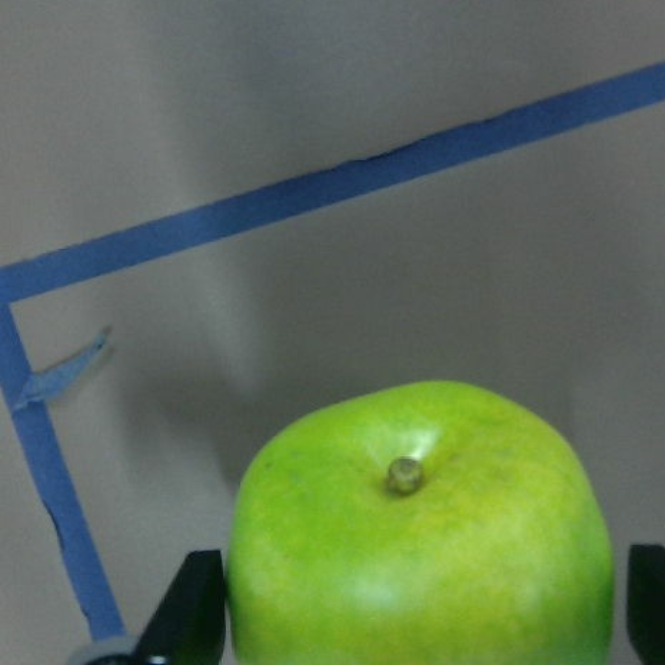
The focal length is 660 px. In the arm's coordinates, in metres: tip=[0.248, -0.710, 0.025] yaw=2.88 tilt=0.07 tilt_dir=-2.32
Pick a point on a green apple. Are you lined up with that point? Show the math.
Green apple: pixel (418, 525)
Spot straight below the gripper: (412, 525)
Offset right in the picture ≈ -0.004 m
Offset up in the picture ≈ 0.023 m
Picture right, in the arm's axes = (cos(yaw), sin(yaw)) = (cos(2.88), sin(2.88)) = (-0.966, 0.259)
Picture up, in the arm's axes = (-sin(yaw), cos(yaw)) = (-0.259, -0.966)
Move = offset right · picture right + offset up · picture up = -0.004 · (-0.966, 0.259) + 0.023 · (-0.259, -0.966) = (-0.002, -0.023) m
Goal = tip + move = (0.248, -0.710) + (-0.002, -0.023) = (0.246, -0.733) m
Length of the move = √((-0.002)² + (-0.023)²) = 0.023 m
Lined up (within 0.02 m)? 0.023 ≥ 0.02, so no
